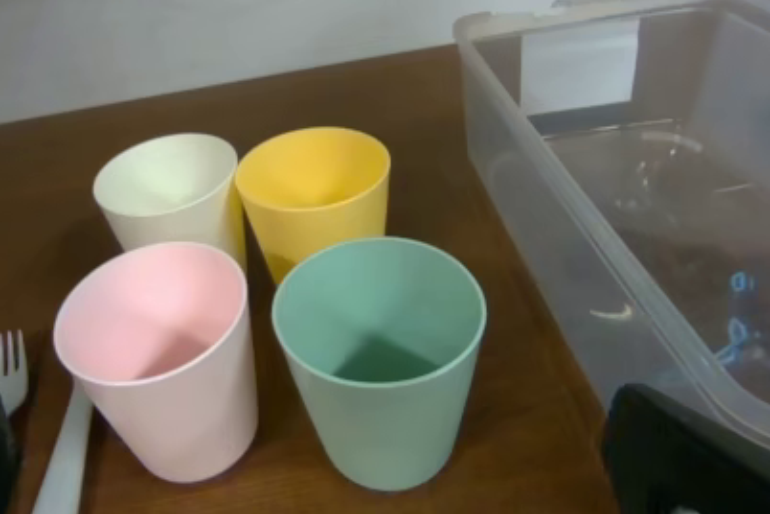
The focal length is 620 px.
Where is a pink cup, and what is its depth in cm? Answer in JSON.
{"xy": [154, 351], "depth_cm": 28.8}
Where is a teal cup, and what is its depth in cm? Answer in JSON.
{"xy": [380, 302], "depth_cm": 26.9}
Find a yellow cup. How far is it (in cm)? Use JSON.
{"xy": [317, 171], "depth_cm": 34.6}
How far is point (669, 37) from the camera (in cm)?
41.7
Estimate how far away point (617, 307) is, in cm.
23.2
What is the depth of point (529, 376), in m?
0.293
